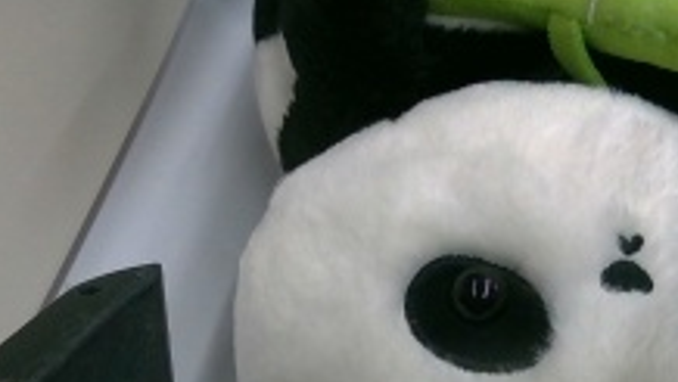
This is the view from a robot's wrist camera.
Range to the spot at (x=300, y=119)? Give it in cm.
18.1 cm.
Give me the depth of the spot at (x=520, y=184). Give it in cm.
12.3 cm.
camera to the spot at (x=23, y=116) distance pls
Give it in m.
0.192 m.
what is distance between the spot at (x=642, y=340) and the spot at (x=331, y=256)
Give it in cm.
6.1 cm.
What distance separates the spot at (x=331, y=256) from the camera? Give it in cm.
13.7 cm.
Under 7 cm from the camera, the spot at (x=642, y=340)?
No.
